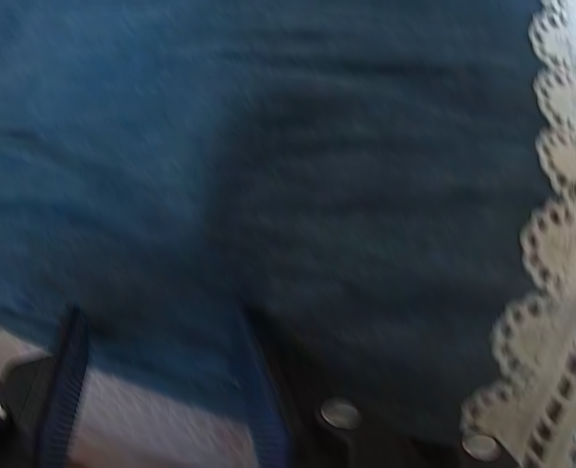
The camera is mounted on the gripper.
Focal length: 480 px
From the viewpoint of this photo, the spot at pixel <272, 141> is 116 mm away.
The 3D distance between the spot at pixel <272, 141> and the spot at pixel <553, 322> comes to 79 mm.
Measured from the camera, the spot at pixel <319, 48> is 124 mm away.
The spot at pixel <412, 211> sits 107 mm from the camera.
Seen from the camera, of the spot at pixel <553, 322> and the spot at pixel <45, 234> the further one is the spot at pixel <45, 234>.
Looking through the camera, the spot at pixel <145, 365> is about 116 mm away.
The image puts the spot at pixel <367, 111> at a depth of 115 mm.
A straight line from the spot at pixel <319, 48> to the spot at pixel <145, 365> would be 95 mm long.
